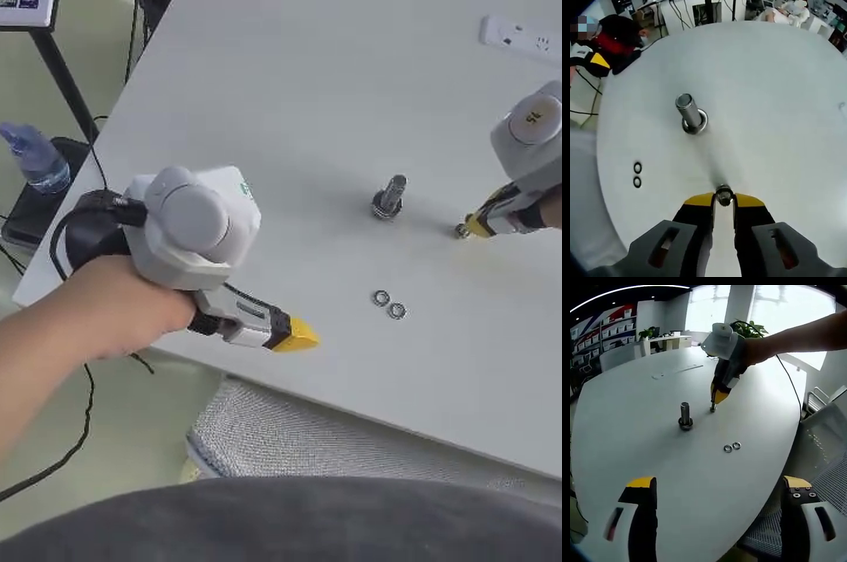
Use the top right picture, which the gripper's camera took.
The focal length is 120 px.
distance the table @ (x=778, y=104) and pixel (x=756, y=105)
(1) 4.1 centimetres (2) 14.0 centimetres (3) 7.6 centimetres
1
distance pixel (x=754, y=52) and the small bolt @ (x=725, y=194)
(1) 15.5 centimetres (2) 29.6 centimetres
2
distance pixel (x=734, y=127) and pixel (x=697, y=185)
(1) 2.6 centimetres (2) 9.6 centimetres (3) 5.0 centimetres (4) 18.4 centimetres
2
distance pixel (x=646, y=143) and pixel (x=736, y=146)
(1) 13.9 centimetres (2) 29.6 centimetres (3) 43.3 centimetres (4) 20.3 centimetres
1
